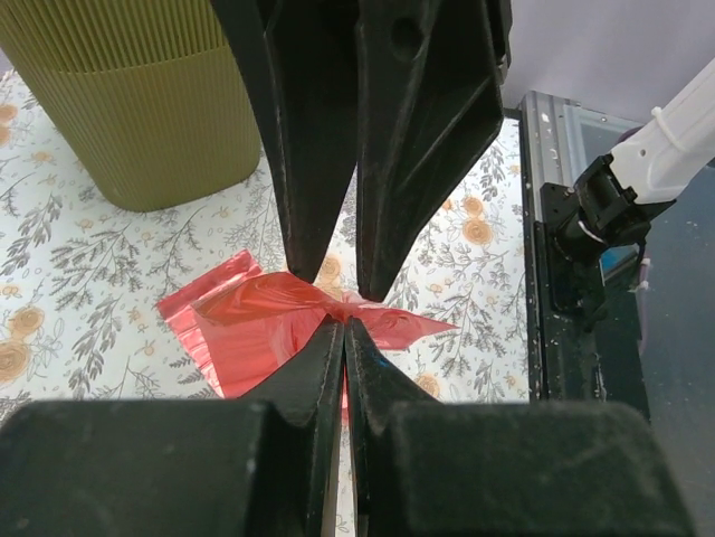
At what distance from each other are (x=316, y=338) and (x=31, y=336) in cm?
42.9

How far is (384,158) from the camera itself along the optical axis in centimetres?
12.2

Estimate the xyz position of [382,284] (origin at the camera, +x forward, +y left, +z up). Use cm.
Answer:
(14.3, -1.1, -0.4)

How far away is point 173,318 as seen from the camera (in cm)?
45.0

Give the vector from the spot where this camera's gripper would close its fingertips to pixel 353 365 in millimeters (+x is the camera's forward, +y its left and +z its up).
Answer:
(-50, -2, -3)

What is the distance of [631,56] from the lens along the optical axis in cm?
64.5

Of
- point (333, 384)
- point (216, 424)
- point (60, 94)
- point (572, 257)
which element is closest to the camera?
point (216, 424)

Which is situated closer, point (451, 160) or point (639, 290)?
point (451, 160)

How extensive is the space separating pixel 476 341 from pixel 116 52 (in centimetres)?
43.3

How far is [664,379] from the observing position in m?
0.51

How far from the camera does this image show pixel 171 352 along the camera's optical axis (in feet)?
1.43

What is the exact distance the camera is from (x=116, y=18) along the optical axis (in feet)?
1.00

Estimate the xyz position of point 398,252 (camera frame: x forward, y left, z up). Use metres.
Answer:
(0.144, -0.016, 0.007)

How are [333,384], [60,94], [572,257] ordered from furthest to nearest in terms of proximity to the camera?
[572,257]
[60,94]
[333,384]

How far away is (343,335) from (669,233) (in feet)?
2.23

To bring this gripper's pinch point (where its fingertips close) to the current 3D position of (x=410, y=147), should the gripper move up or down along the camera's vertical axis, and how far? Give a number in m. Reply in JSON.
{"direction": "up", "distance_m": 0.056}

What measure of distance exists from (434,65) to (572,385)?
46.1cm

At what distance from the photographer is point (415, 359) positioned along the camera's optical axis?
18.55 inches

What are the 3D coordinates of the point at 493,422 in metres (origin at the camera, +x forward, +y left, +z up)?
(0.033, -0.011, -0.011)

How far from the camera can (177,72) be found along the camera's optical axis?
364 millimetres

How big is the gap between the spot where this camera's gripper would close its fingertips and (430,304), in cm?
36.8

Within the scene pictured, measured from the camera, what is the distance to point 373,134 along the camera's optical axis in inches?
4.74

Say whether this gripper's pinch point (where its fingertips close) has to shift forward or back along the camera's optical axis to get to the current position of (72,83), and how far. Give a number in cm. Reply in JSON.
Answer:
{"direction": "forward", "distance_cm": 18.6}

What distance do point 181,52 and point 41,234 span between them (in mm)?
270

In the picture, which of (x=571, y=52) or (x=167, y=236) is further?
(x=571, y=52)

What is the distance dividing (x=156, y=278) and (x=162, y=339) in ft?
0.23

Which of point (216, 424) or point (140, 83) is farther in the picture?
point (140, 83)
